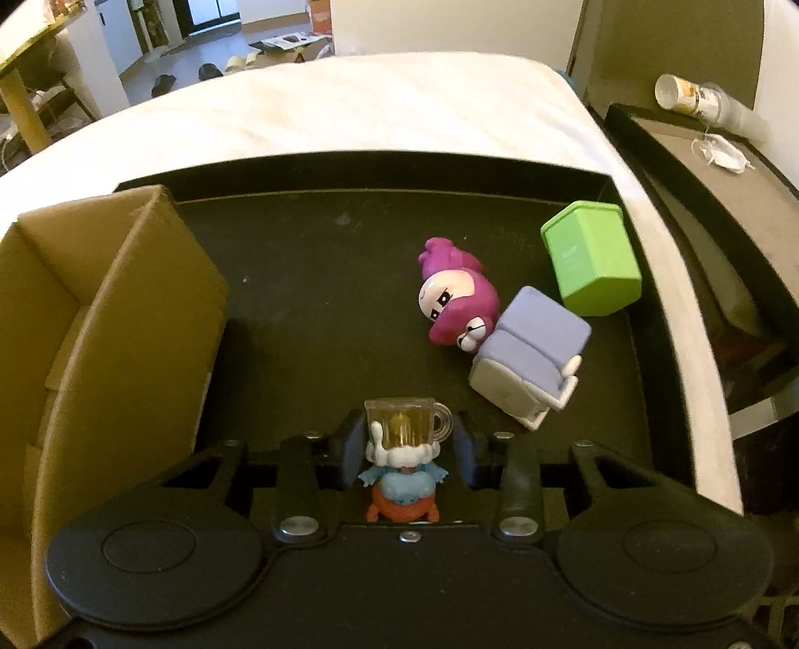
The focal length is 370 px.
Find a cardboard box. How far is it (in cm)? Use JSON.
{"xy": [112, 298], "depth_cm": 10.0}
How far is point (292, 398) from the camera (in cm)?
18.1
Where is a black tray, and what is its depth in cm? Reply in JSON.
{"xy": [314, 242], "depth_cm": 23.2}
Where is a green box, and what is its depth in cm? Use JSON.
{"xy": [598, 273], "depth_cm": 16.8}
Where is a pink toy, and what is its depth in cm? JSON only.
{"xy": [462, 303], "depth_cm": 16.9}
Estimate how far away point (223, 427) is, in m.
0.173
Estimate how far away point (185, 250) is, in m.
0.143
